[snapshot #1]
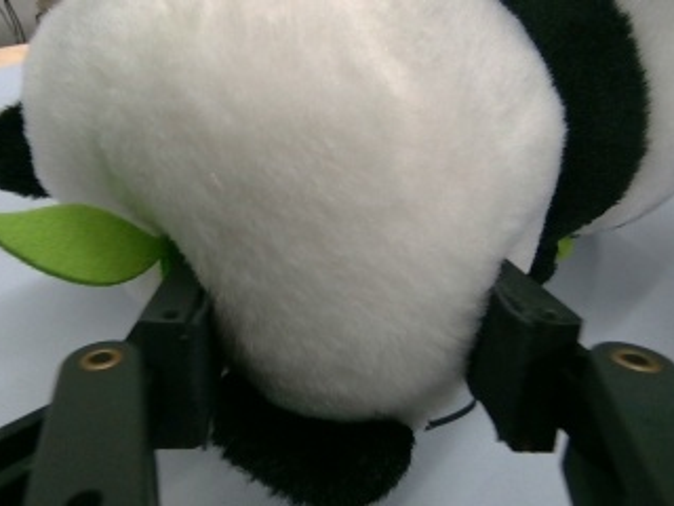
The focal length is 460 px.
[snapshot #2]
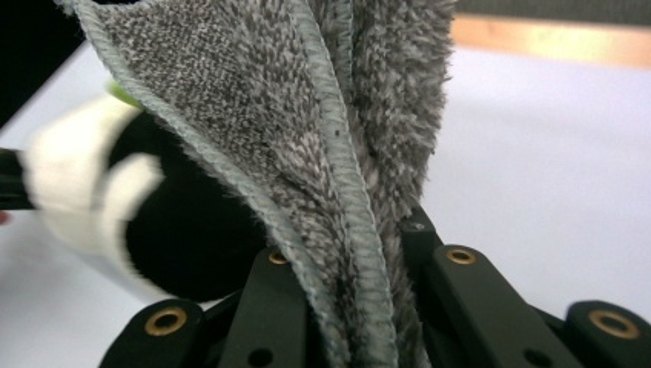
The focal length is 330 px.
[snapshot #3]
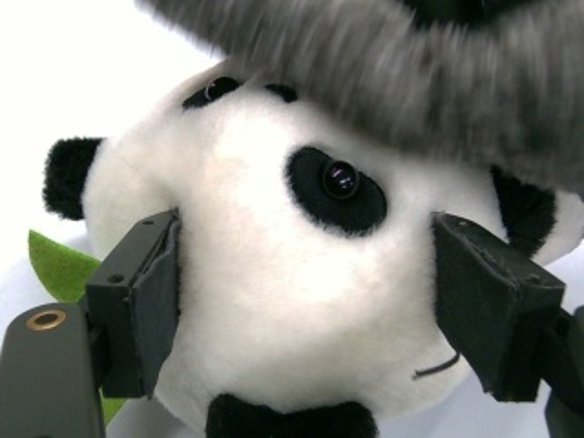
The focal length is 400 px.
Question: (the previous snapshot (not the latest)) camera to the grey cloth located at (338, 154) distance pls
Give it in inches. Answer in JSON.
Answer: {"answer_in": 3.1}

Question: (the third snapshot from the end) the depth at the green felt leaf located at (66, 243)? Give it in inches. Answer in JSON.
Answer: {"answer_in": 3.4}

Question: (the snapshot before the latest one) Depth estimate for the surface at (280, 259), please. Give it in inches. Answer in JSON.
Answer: {"answer_in": 3.1}

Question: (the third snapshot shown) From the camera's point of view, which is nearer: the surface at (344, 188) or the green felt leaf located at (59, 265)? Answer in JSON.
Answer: {"answer": "surface at (344, 188)"}

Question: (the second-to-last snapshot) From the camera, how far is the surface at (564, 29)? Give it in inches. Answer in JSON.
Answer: {"answer_in": 11.0}

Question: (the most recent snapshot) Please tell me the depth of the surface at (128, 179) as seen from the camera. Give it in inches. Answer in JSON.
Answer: {"answer_in": 3.7}

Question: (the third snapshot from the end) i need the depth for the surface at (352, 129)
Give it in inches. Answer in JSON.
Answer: {"answer_in": 3.2}

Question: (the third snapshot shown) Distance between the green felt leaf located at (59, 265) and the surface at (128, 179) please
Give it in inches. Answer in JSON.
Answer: {"answer_in": 1.8}

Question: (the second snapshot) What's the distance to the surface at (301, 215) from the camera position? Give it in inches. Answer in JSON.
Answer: {"answer_in": 3.1}

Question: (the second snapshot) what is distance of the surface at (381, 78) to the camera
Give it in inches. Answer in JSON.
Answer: {"answer_in": 3.3}

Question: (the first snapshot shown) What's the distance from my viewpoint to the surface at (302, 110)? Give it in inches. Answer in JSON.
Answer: {"answer_in": 3.1}

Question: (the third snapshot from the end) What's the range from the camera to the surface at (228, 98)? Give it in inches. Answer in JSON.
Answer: {"answer_in": 3.1}

